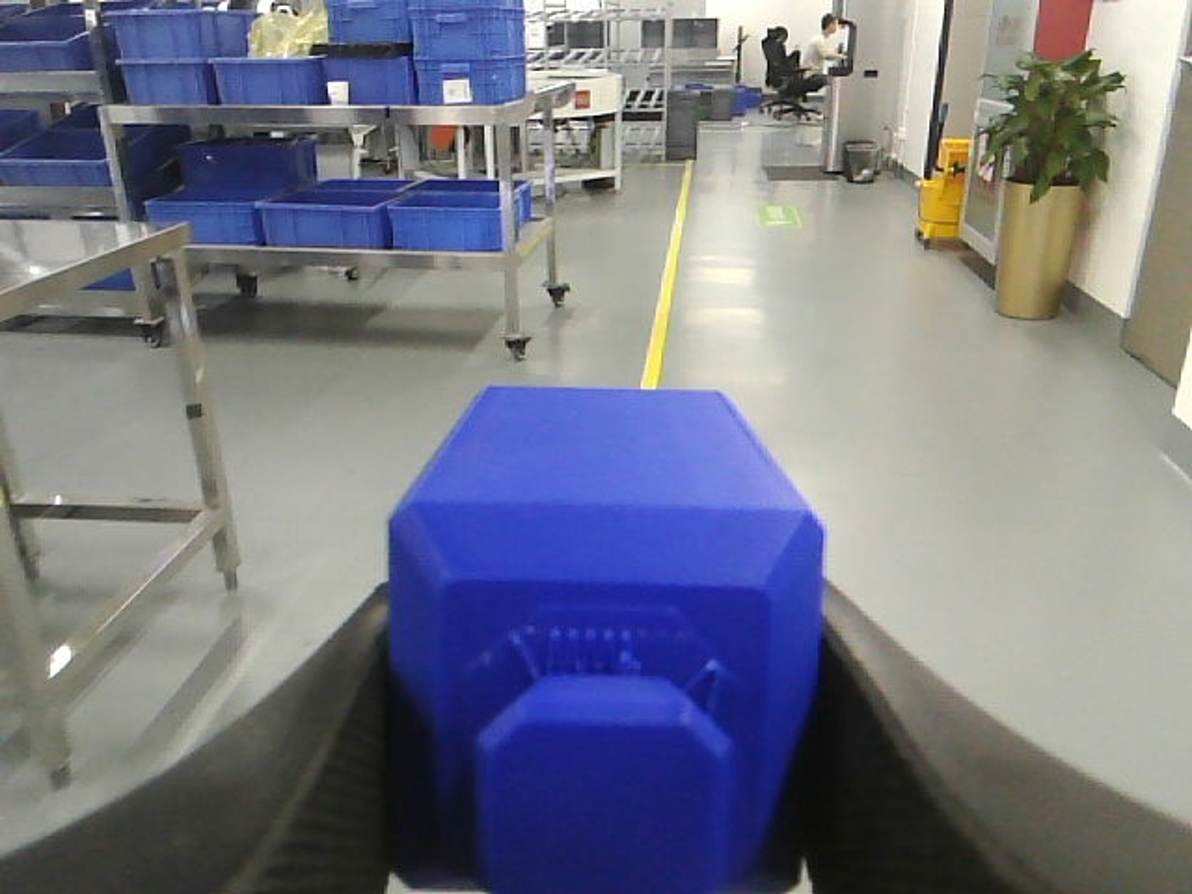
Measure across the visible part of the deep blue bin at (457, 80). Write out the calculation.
Actual size ≈ 39.1 cm
Opposite edges: (418, 80), (526, 80)
Size in pixels = 526 − 418 = 108 px
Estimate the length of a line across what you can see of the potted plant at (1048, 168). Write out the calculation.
Actual size ≈ 94.1 cm
Opposite edges: (1032, 317), (1061, 62)
Size in pixels = √((1061 − 1032)² + (317 − 62)²) = 257 px
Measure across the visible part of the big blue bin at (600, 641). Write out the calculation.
Actual size ≈ 4.5 cm
Opposite edges: (392, 641), (818, 641)
Size in pixels = 818 − 392 = 426 px
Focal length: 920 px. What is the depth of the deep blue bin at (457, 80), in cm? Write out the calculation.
Depth = focal length × actual size ÷ size in pixels = 920 × 39.1 ÷ 108 = 333.1 cm
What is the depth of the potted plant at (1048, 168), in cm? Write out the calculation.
Depth = focal length × actual size ÷ size in pixels = 920 × 94.1 ÷ 257 = 336.9 cm
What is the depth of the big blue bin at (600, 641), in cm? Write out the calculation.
Depth = focal length × actual size ÷ size in pixels = 920 × 4.5 ÷ 426 = 9.7 cm
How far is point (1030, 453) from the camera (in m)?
2.553
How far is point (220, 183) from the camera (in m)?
3.562
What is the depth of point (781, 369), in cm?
318.5
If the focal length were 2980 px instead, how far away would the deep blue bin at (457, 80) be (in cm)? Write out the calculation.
Depth = focal length × actual size ÷ size in pixels = 2980 × 39.1 ÷ 108 = 1078.9 cm
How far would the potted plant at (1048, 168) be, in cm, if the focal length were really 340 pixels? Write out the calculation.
Depth = focal length × actual size ÷ size in pixels = 340 × 94.1 ÷ 257 = 124.5 cm
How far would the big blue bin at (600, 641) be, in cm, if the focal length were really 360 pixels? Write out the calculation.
Depth = focal length × actual size ÷ size in pixels = 360 × 4.5 ÷ 426 = 3.8 cm
